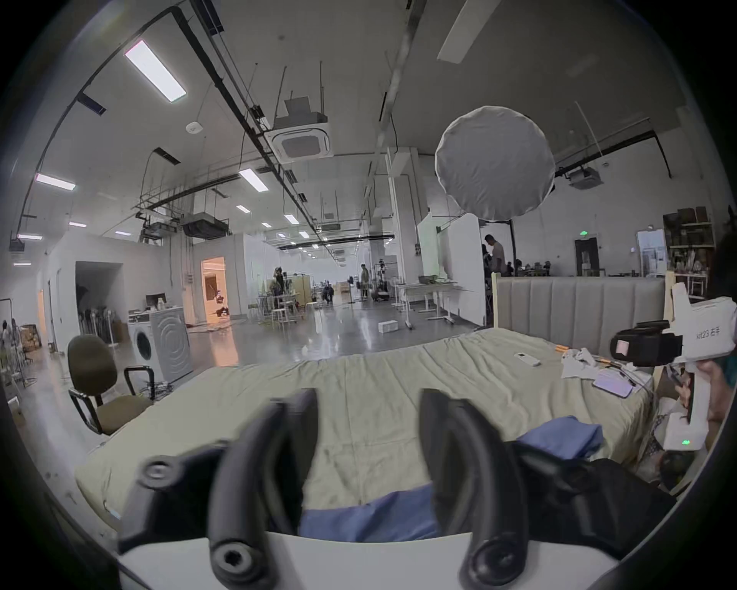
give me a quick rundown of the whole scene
A wrist or gripper camera with a fisheye view looks over a bed with a pale green sheet, with dark gripper fingers in the foreground. Behind it is a big open indoor space with strip lights, tables, a washing machine and some people in the distance. On the right, someone is holding a white handheld device.
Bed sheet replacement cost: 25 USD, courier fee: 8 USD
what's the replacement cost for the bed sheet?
The bed sheet replacement cost is 25 USD.
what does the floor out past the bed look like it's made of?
It looks like smooth, polished concrete or a similar glossy grey coating.
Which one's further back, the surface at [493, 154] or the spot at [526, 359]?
surface at [493, 154]
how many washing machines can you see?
There is one washing machine, over on the left.
